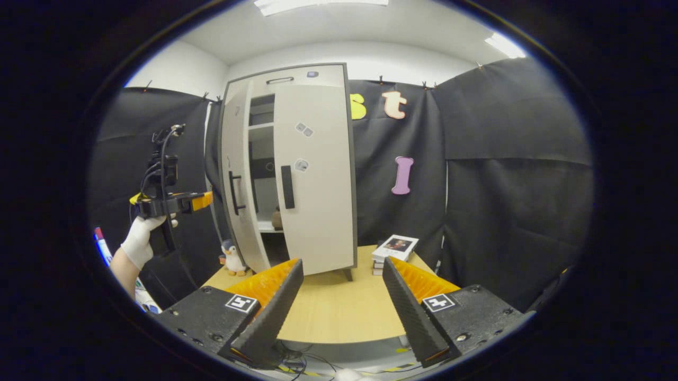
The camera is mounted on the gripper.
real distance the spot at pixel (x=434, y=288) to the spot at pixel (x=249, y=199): 45.2 centimetres.
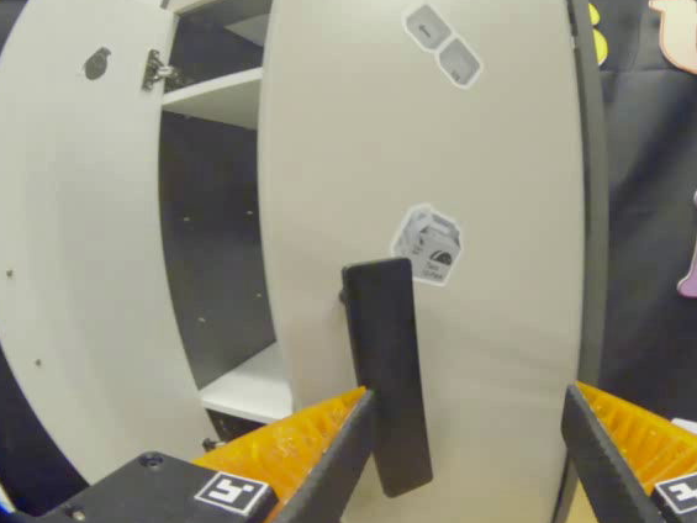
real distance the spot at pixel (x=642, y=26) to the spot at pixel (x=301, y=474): 119.8 centimetres.
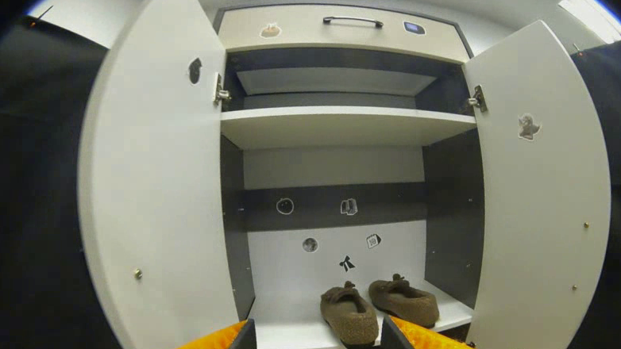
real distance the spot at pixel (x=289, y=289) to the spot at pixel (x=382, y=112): 53.8 centimetres.
